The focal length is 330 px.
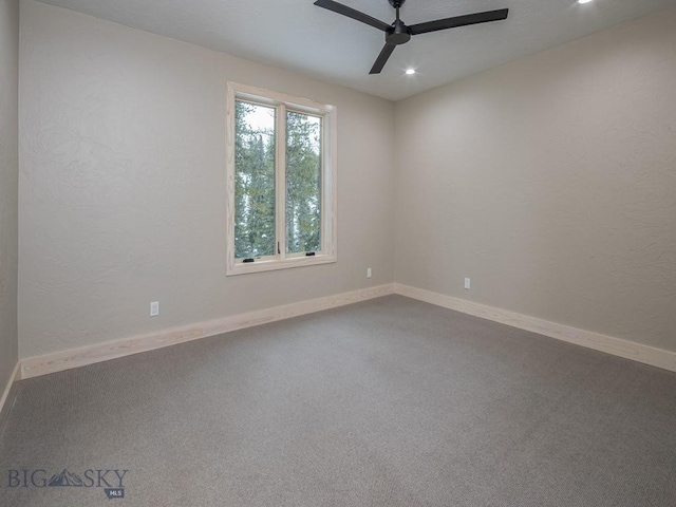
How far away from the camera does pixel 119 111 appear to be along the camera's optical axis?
271 centimetres

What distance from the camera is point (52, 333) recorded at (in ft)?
8.29

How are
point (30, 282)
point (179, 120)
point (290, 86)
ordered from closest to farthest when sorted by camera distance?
point (30, 282)
point (179, 120)
point (290, 86)

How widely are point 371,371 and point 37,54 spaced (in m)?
3.34

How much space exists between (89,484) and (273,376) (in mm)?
1163

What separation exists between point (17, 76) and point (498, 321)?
463 cm

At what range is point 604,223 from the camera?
2.89 meters

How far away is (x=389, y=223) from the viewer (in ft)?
15.8

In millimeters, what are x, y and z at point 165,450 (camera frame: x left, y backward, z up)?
(870, -1684, -992)

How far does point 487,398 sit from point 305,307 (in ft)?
7.48

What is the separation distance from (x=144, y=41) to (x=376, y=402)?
3.37 meters

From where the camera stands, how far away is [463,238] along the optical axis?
4.01 metres

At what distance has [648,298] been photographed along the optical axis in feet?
8.82

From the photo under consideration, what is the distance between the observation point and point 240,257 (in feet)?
11.6

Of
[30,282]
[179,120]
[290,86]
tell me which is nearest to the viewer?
[30,282]

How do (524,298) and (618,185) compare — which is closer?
(618,185)

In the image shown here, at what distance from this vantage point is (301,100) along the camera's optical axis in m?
3.78

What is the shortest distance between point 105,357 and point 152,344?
0.35 meters

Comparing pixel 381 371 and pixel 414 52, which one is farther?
pixel 414 52

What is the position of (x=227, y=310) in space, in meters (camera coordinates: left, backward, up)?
(1.12, -3.40, -0.57)

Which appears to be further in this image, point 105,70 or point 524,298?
point 524,298

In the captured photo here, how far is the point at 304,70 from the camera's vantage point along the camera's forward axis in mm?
3621

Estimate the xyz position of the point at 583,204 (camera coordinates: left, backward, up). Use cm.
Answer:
(-221, -300, 44)
